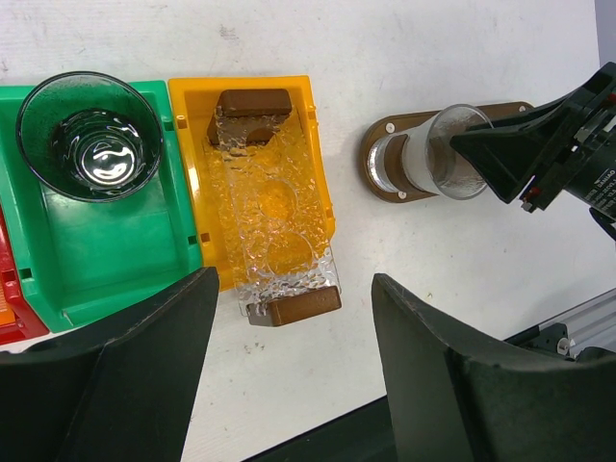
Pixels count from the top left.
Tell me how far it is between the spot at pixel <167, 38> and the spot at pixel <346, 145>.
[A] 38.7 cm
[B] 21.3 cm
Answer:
B
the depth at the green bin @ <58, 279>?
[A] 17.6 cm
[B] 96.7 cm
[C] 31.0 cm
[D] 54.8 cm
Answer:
C
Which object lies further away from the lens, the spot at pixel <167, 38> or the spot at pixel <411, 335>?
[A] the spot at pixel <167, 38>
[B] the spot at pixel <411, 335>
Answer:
A
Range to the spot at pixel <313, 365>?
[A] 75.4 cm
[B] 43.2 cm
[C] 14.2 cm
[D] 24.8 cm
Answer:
B
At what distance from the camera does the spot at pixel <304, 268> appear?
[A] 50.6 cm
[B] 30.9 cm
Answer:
B
